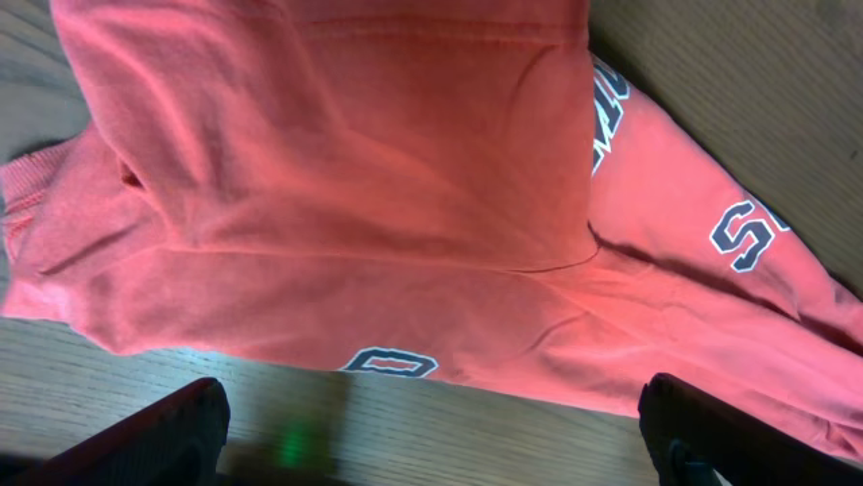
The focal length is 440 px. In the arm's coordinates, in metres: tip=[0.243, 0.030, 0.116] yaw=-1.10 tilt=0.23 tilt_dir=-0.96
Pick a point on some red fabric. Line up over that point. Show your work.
Red fabric: at (316, 204)
Going straight down, the gripper lands at: (374, 218)
Gap right in the picture ≈ -0.024 m
Gap up in the picture ≈ 0.008 m
Picture right, in the arm's axes = (cos(yaw), sin(yaw)) = (cos(-1.10), sin(-1.10)) = (0.454, -0.891)
Picture up, in the arm's axes = (-sin(yaw), cos(yaw)) = (0.891, 0.454)
Move = gap right × picture right + gap up × picture up = -0.024 × (0.454, -0.891) + 0.008 × (0.891, 0.454) = (-0.004, 0.025) m
Goal = tip + move = (0.243, 0.030) + (-0.004, 0.025) = (0.239, 0.055) m
Length of the move = √((-0.004)² + 0.025²) = 0.025 m
Lined up to begin with (within 0.02 m)? 0.025 ≥ 0.02, so no
